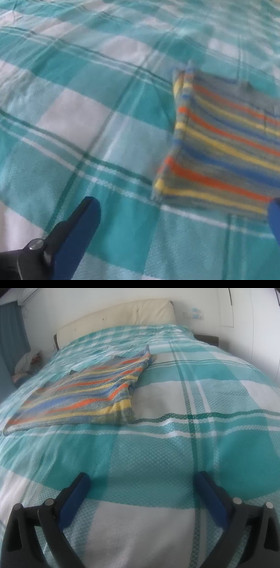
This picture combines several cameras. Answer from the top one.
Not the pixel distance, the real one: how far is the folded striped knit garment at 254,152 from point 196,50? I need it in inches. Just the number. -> 9.5
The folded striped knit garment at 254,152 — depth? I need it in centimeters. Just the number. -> 25.7
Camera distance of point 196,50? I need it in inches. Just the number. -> 15.4
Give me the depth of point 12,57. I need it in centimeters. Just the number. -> 28.4
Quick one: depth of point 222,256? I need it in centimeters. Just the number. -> 17.3
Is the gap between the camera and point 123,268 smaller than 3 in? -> No.
